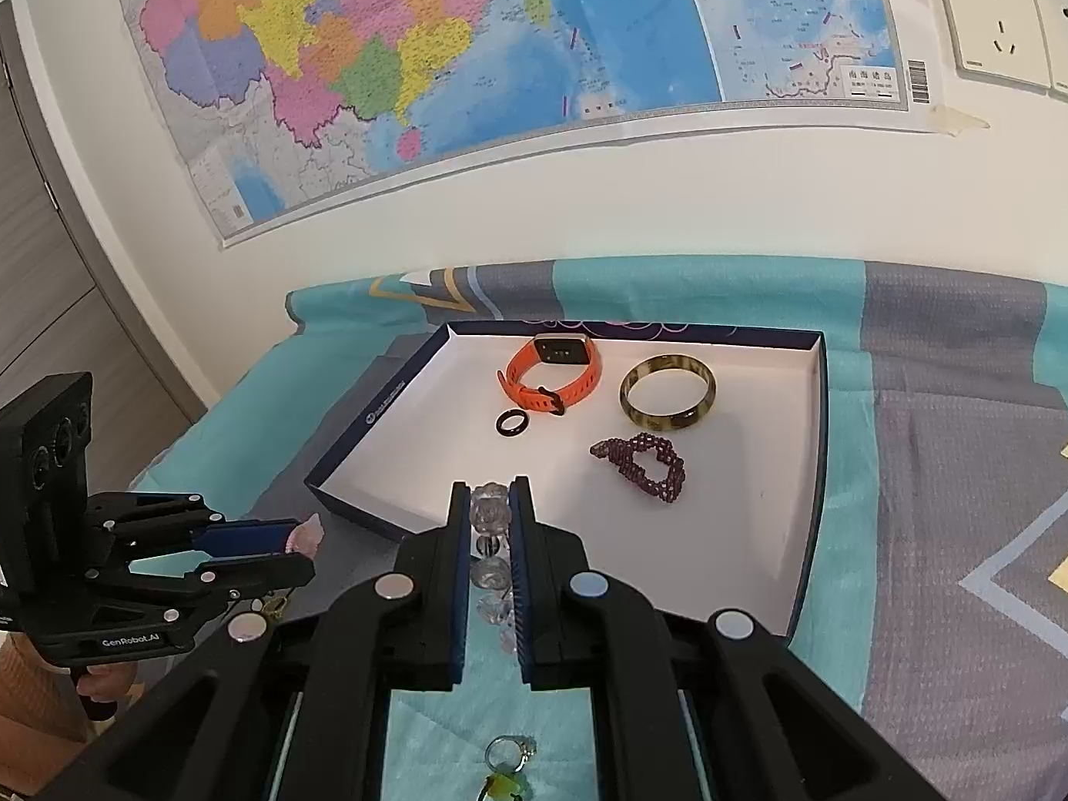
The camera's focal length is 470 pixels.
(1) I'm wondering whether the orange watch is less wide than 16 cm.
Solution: yes
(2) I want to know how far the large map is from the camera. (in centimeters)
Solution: 33 cm
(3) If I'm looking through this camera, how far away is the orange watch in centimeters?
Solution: 34 cm
